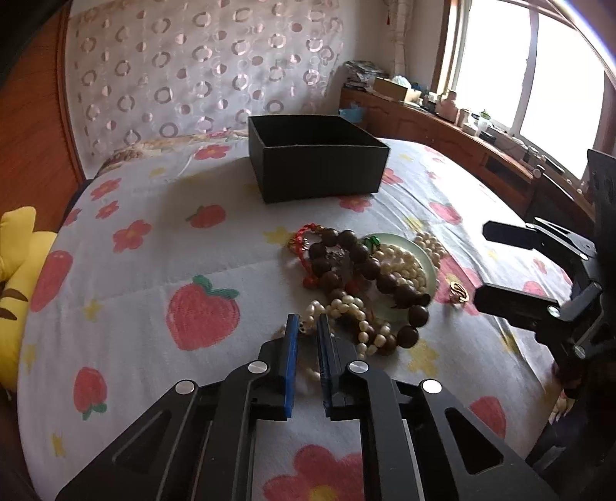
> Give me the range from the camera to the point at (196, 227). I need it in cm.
Maybe 18.4 centimetres.
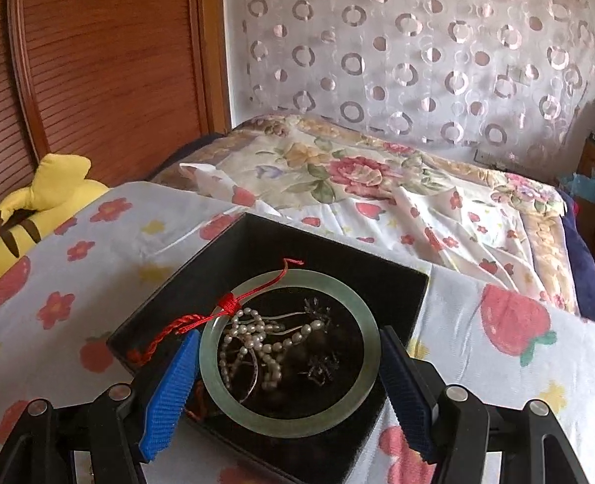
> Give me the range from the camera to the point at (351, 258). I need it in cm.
Maybe 17.7 centimetres.
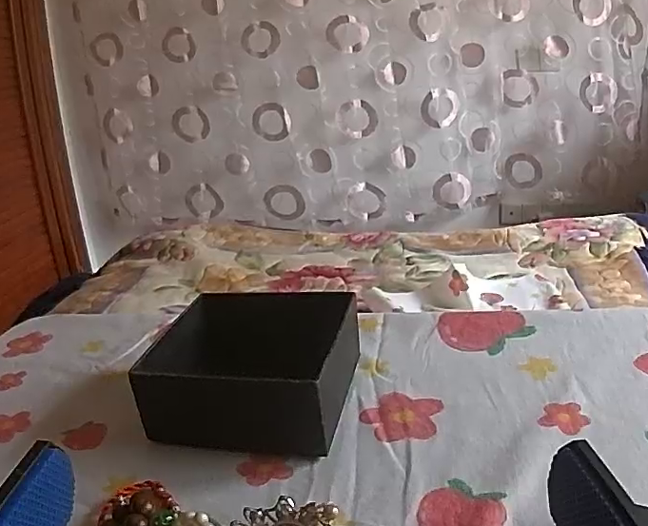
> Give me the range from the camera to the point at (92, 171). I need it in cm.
Maybe 233.9 centimetres.
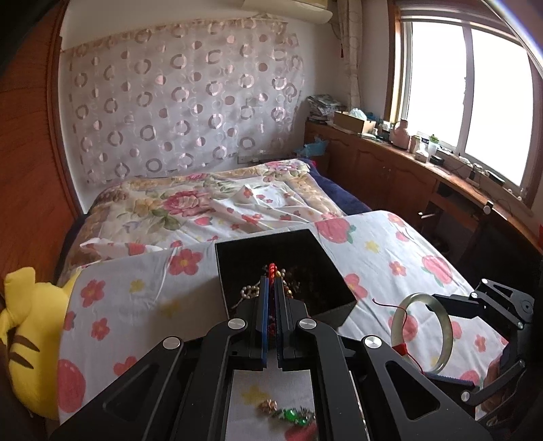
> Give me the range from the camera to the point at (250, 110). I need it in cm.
Maybe 172.7 centimetres.
